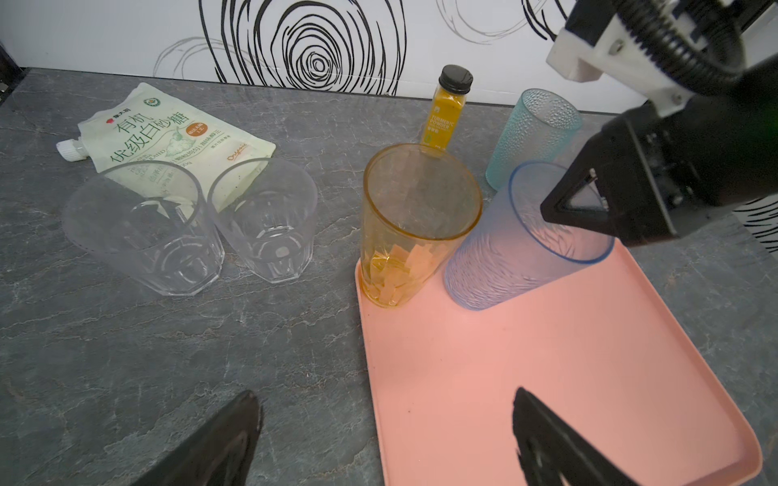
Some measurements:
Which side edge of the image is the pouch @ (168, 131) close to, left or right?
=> left
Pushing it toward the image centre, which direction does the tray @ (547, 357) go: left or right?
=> left
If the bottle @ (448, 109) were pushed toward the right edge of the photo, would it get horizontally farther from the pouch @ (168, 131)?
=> yes
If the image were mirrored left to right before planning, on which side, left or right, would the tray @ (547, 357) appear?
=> left
